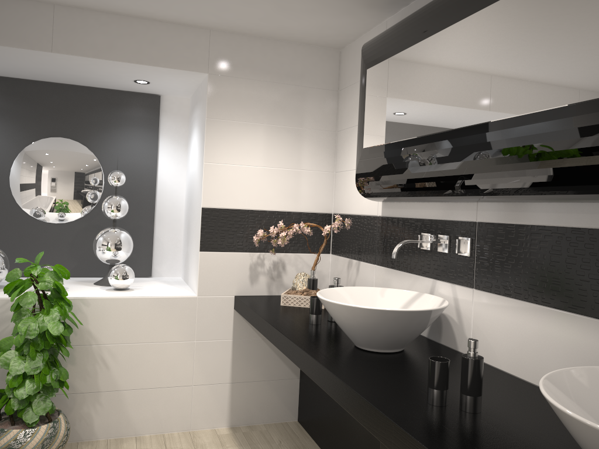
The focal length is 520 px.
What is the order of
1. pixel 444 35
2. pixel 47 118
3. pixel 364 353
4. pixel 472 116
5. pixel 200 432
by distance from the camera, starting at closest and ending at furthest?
pixel 472 116 → pixel 444 35 → pixel 364 353 → pixel 200 432 → pixel 47 118

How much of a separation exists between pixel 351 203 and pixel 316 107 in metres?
0.72

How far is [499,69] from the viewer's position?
167 cm

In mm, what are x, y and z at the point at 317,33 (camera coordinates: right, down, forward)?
(112, -1091, 3252)

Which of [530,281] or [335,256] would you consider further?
[335,256]

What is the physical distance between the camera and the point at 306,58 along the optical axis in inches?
137

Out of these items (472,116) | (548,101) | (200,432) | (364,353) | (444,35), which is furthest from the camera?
(200,432)

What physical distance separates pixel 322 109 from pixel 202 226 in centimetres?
113

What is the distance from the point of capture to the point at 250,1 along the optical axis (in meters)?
2.80

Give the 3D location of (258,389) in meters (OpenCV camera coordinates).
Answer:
(-0.27, 1.19, 3.39)

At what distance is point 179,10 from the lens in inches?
117

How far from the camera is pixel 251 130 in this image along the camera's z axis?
3.35m

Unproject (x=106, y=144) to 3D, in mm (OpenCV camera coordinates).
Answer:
(-1422, -468, 3826)

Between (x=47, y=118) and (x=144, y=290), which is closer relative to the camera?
(x=144, y=290)

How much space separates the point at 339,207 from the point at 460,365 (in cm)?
161

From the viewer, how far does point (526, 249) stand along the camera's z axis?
1.88 m

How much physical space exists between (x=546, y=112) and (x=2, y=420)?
2.89 meters

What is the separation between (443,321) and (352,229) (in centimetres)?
105

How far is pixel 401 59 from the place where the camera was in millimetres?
2263

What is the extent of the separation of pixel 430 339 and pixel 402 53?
1.30 meters

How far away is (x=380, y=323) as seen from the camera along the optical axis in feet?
6.56

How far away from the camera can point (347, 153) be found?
3380 millimetres

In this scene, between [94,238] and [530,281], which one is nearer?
[530,281]
